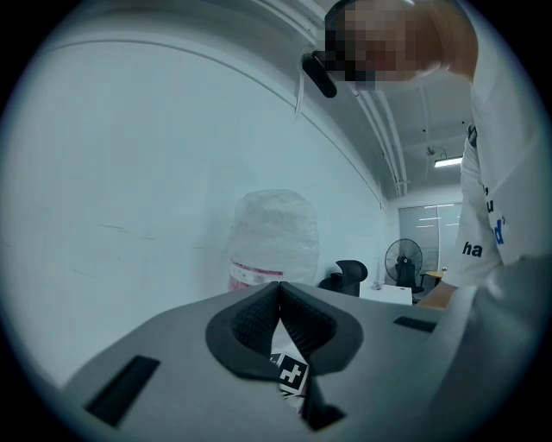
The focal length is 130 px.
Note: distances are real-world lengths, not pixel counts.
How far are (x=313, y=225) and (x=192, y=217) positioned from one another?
14.30 inches

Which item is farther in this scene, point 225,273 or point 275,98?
point 275,98

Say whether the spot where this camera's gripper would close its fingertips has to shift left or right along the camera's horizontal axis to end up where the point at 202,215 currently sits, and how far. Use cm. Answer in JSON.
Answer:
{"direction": "left", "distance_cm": 25.0}

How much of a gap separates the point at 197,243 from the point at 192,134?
0.39m

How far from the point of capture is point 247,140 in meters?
0.51

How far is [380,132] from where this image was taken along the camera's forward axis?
48.77 inches

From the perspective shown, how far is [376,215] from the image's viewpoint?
73.69 inches

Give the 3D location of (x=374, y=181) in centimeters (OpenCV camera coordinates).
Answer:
(180.5, -68.8, 200.9)

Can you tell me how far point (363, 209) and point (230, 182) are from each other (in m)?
1.55

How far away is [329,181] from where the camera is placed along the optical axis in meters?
0.91

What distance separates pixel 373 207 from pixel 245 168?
2043 millimetres

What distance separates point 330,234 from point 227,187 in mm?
730

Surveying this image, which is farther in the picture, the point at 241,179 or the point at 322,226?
the point at 322,226

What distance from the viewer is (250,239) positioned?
280 millimetres

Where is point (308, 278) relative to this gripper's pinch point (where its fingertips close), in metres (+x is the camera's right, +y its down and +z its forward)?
(0.073, 0.098, 0.199)

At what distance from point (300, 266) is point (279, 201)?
0.16m

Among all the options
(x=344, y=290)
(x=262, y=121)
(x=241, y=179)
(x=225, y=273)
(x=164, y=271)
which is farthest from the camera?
(x=344, y=290)

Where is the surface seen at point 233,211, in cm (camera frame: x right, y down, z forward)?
(-15.6, -2.9, 45.7)

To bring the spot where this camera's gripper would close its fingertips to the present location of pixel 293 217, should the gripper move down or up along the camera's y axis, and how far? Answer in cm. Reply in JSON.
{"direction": "up", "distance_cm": 5.8}

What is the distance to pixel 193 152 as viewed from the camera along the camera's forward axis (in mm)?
378

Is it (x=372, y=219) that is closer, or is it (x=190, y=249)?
(x=190, y=249)

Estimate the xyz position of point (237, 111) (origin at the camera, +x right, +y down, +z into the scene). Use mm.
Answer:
(-179, -496, 486)

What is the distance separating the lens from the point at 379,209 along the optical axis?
6.990 ft

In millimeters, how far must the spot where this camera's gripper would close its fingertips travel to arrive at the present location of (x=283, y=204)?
209

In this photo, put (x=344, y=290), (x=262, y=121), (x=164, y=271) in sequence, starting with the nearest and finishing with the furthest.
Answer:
(x=164, y=271), (x=262, y=121), (x=344, y=290)

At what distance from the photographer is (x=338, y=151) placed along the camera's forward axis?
108.7 cm

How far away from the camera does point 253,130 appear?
53.3 centimetres
